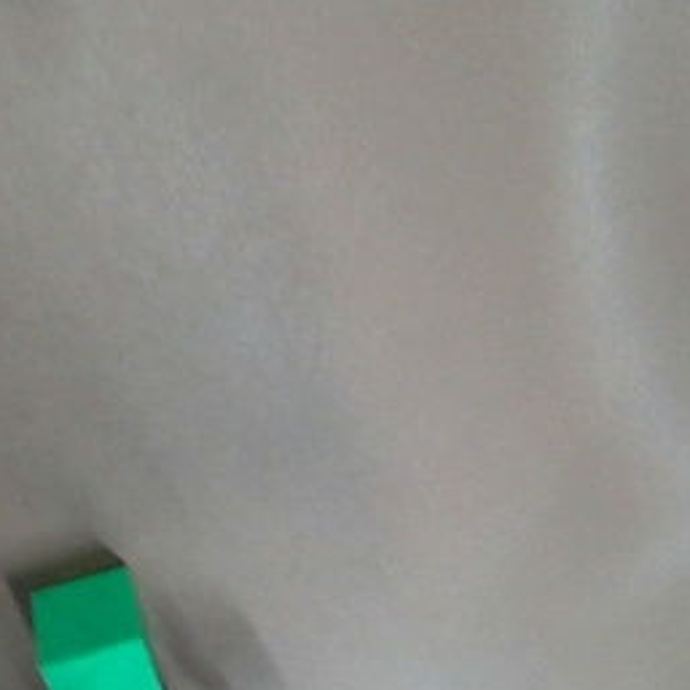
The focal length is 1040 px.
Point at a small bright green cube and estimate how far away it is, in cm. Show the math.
Location: (87, 624)
Edges: (39, 665), (144, 634)
Span in pixels = √((144 − 39)² + (665 − 634)²) = 109 px
Actual span ≈ 3.5 cm
Distance = focal length × actual span ÷ span in pixels = 1040 × 3.5 ÷ 109 = 33.4 cm
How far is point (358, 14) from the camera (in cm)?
26.7
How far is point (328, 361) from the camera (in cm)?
32.9
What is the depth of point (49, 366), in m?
0.305
